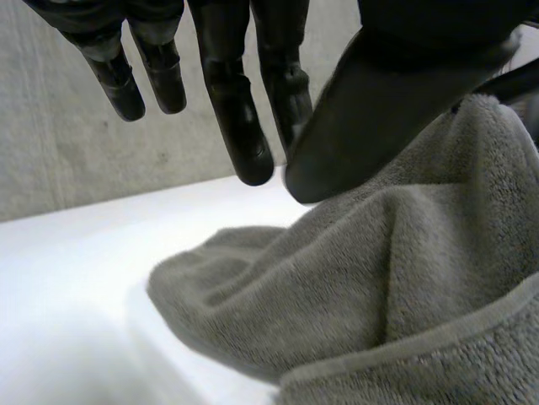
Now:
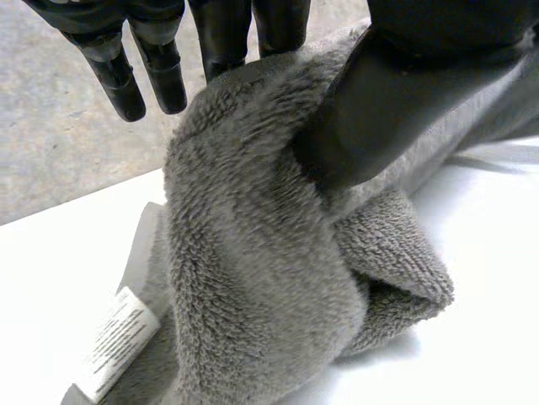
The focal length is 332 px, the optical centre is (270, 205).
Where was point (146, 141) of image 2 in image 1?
[20, 183]
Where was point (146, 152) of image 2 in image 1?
[16, 196]
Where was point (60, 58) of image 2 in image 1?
out of view
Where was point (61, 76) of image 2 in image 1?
out of view
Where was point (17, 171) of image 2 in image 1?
out of view
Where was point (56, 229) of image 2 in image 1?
out of view
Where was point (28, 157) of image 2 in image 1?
out of view
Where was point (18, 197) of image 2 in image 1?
out of view
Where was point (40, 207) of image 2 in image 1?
out of view
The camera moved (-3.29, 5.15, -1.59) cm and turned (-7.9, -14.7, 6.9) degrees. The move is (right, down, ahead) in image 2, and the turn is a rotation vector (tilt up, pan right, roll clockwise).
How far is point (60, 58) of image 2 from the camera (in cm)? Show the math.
In image 1: out of view, so can't triangulate
Estimated depth ≈ 55.5 cm
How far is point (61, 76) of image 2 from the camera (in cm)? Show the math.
In image 1: out of view, so can't triangulate
Estimated depth ≈ 56.2 cm
